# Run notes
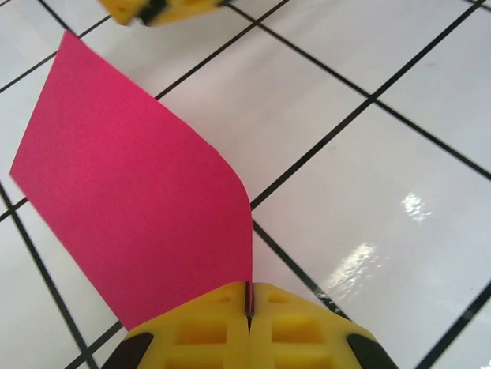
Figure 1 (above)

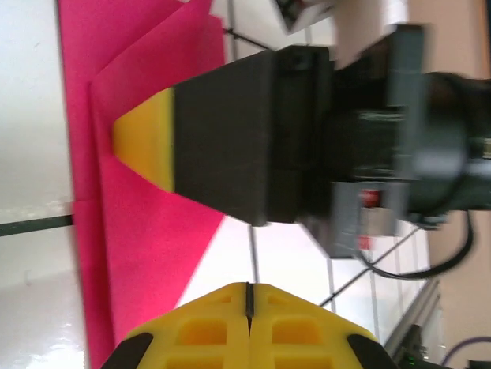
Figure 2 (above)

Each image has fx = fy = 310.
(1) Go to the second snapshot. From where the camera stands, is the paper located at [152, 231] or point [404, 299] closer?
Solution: paper located at [152, 231]
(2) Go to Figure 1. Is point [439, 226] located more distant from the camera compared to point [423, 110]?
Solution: No
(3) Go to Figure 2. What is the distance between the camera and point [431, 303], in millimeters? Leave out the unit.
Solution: 561
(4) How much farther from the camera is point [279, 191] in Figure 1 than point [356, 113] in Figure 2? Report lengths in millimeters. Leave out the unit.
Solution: 79
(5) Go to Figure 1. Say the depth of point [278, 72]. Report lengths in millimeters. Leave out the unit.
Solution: 198
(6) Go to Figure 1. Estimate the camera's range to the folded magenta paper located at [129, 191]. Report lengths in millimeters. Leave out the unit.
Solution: 155
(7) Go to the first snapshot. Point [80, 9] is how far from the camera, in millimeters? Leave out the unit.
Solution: 257
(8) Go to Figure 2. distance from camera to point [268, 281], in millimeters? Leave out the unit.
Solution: 205
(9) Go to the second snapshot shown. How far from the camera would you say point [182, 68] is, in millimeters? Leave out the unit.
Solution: 160
